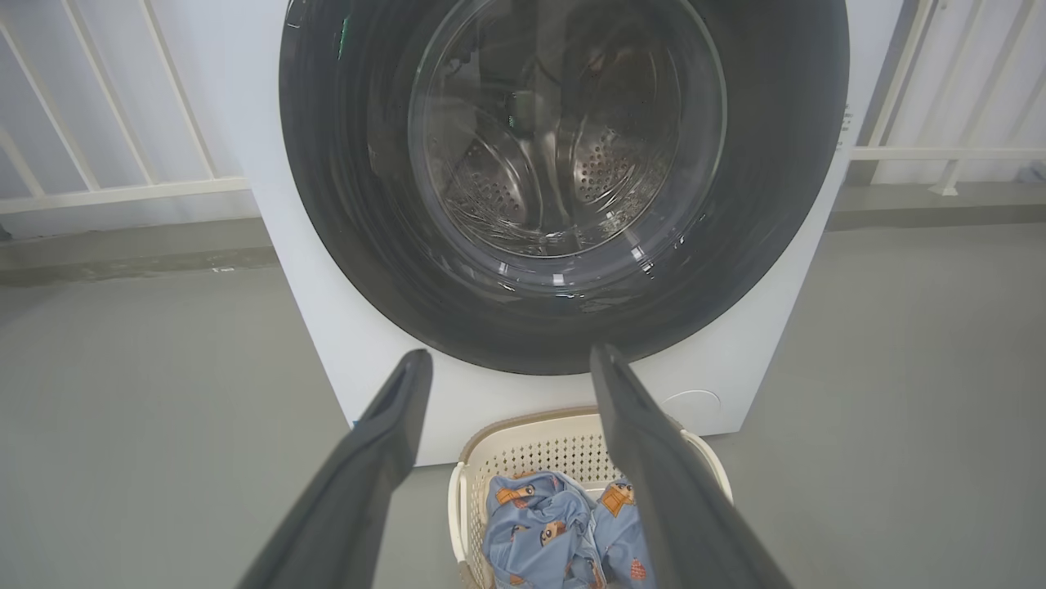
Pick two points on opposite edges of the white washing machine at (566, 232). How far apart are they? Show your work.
Real span ≈ 57.5 cm
Edge pixels: (270, 232), (820, 232)
Apparent span = 820 - 270 = 550 px
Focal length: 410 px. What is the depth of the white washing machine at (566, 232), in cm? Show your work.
Depth = focal length · real span / apparent span = 410 · 57.5 / 550 = 42.9 cm
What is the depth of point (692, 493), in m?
0.06
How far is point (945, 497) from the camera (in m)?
0.53
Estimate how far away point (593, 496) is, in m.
0.54
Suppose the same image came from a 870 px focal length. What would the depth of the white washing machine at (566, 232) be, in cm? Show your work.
Depth = focal length · real span / apparent span = 870 · 57.5 / 550 = 91.0 cm
